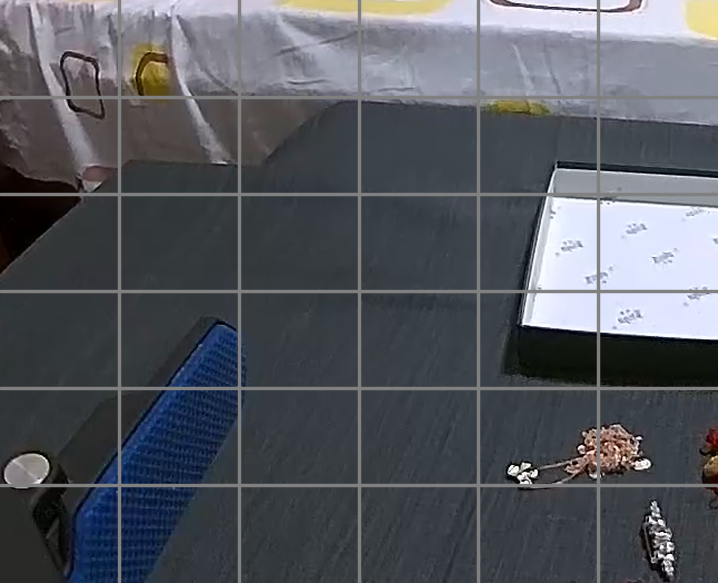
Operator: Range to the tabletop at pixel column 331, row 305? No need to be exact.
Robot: About 51 centimetres from the camera.
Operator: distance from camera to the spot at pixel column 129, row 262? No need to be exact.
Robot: Depth: 57 centimetres.
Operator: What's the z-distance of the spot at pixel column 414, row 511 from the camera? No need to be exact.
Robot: Roughly 37 centimetres from the viewpoint.
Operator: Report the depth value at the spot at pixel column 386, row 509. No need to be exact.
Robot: Somewhere near 37 centimetres.
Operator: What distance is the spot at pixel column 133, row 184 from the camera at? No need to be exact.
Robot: Roughly 67 centimetres.
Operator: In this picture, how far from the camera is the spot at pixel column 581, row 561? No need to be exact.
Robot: 32 centimetres or so.
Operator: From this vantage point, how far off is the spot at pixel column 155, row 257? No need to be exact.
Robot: I'd say 58 centimetres.
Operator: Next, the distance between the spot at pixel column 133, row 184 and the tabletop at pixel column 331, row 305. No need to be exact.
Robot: 29 centimetres
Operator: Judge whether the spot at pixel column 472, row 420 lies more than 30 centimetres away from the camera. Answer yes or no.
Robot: Yes.
